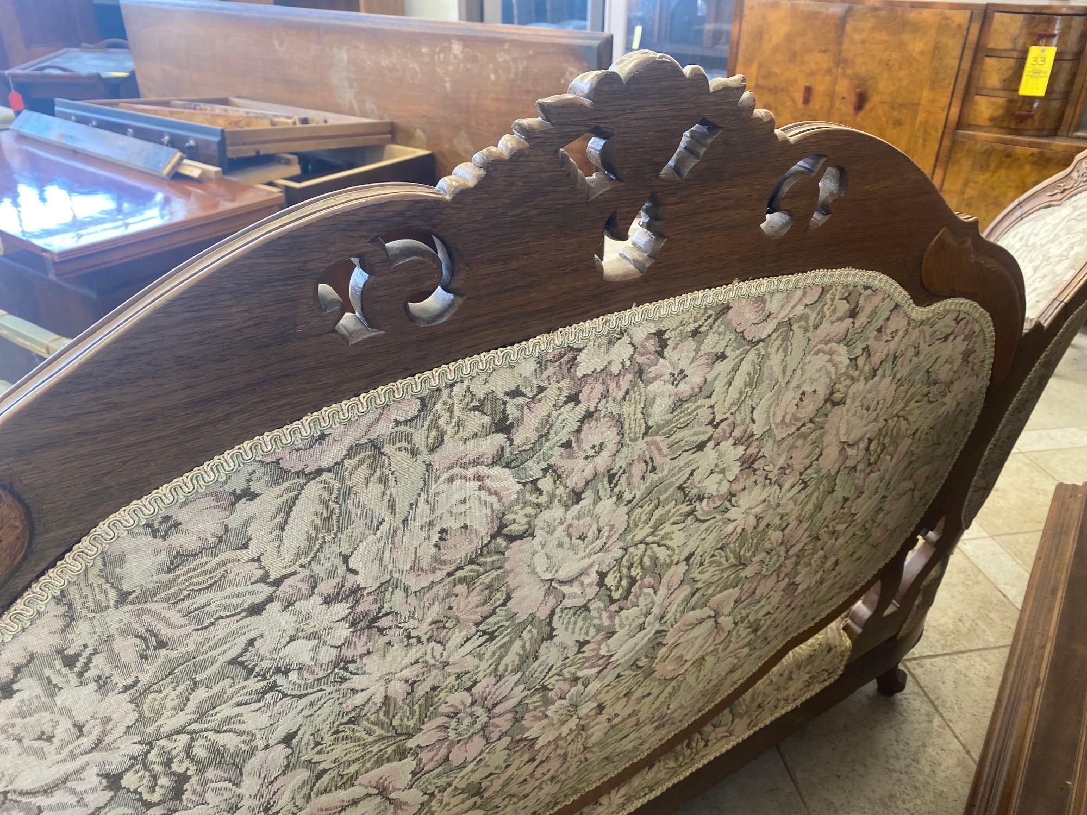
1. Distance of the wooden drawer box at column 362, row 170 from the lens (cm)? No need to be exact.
201 centimetres
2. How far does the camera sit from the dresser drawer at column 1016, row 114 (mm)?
3022 millimetres
